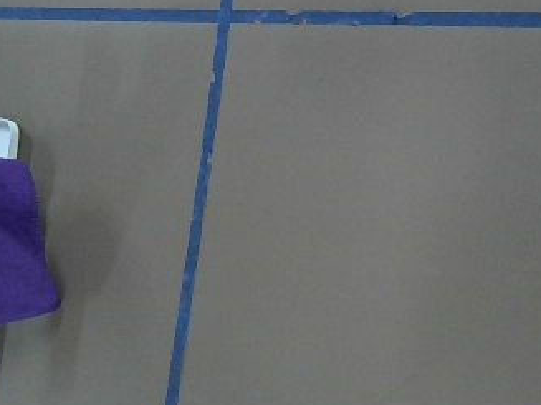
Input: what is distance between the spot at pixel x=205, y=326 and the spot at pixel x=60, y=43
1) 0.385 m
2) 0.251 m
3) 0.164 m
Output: 2)
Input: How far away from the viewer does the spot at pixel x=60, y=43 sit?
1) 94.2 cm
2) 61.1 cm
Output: 2)
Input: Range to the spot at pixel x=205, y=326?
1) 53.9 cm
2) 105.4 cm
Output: 1)
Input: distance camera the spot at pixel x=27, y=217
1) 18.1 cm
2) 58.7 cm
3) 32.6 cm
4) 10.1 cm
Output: 2)
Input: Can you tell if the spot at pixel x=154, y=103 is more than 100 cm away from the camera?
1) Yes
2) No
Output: 2)
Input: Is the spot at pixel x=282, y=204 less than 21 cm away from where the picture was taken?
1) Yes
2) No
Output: 2)
